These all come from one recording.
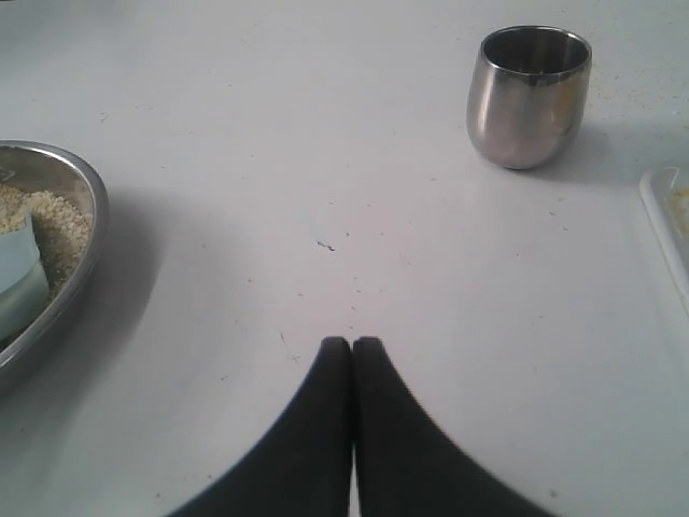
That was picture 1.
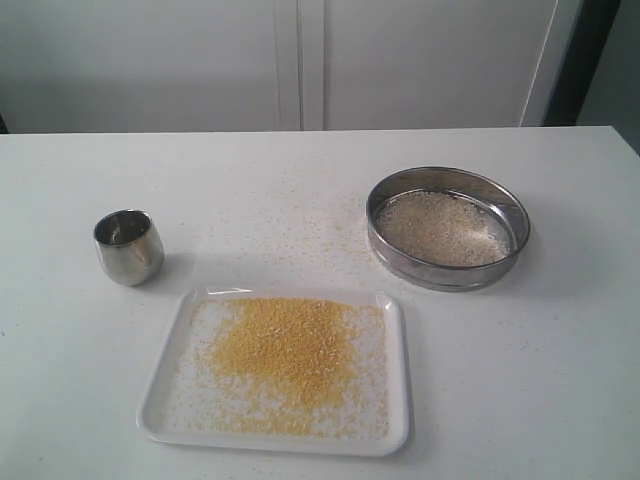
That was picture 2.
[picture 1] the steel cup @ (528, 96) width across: 7.0 cm
